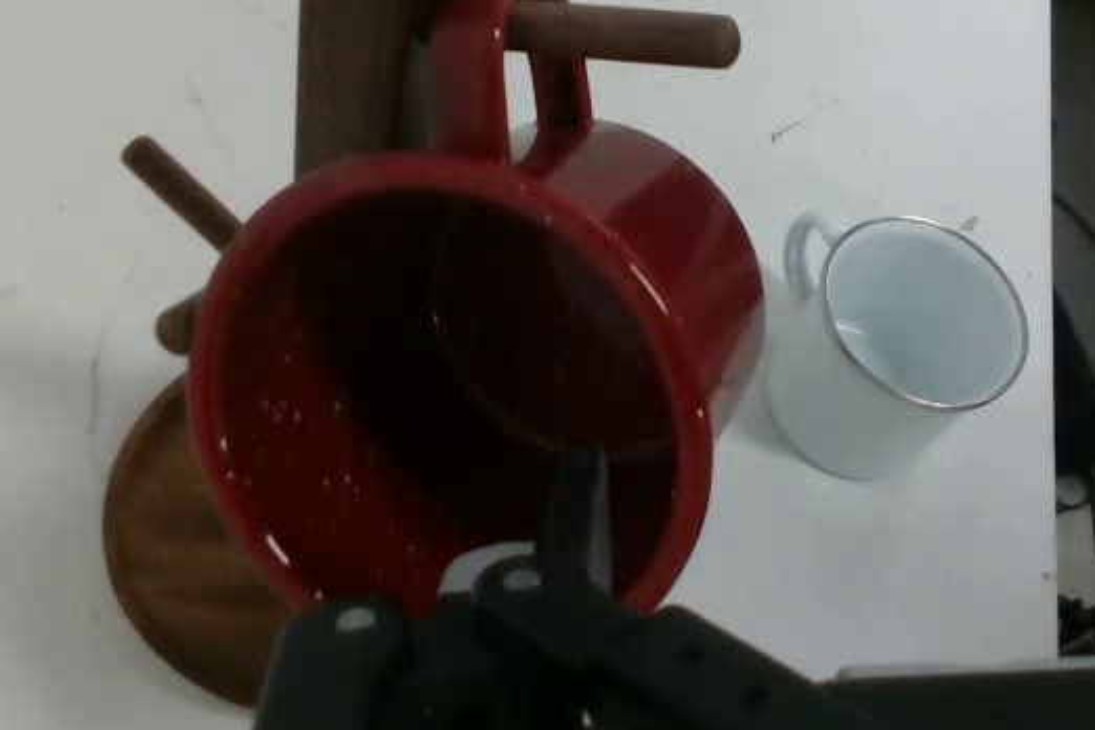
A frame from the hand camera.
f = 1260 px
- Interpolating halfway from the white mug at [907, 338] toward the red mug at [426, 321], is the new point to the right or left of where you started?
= left
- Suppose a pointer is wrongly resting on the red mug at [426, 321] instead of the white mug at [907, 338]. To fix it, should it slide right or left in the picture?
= right
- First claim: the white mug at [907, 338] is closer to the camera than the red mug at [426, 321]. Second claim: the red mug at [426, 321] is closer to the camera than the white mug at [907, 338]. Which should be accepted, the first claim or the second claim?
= the second claim
